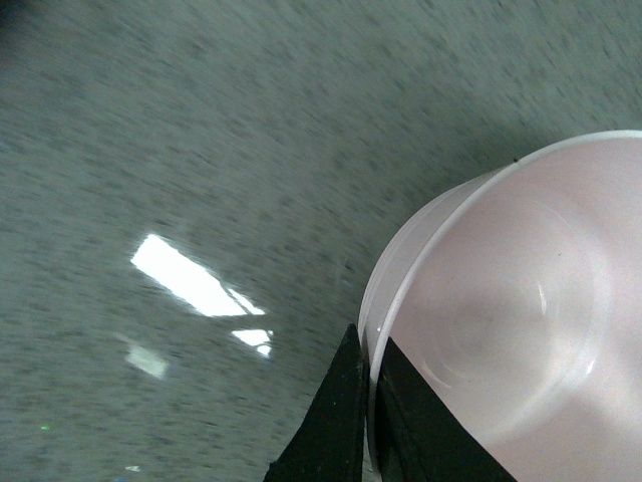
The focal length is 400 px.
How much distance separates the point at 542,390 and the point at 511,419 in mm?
17

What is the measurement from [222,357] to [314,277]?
0.156 ft

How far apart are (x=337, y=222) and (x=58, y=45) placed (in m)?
0.123

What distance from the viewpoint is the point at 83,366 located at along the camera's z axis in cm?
15.1

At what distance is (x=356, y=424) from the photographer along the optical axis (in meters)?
0.068

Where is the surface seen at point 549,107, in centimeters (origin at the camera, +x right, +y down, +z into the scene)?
(8.9, -5.4, 15.4)

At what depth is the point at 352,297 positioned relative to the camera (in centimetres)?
15.3

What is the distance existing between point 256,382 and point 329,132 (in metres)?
0.101

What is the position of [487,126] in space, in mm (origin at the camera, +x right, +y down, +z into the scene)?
(64, -46, 154)

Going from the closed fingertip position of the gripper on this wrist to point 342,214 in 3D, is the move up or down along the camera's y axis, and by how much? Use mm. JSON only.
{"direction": "up", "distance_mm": 35}

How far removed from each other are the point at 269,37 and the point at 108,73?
0.202 ft

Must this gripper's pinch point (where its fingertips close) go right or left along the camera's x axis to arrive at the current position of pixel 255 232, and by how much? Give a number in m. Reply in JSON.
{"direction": "left", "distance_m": 0.033}

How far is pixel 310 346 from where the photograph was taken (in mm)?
155

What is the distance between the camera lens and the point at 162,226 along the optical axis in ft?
0.497

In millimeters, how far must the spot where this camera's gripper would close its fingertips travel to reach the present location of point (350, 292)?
53

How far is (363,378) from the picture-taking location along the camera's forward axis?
0.283ft

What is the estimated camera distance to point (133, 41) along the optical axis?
0.148m

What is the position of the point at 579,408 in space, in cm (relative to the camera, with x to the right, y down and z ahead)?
(9.4, 5.9, 14.5)

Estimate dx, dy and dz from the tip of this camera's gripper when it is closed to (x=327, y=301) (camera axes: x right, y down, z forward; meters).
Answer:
(-0.006, -0.001, 0.053)

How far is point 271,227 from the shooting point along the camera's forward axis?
15.4 cm

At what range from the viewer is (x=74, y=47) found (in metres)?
0.147

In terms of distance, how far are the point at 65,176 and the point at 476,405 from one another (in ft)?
0.574
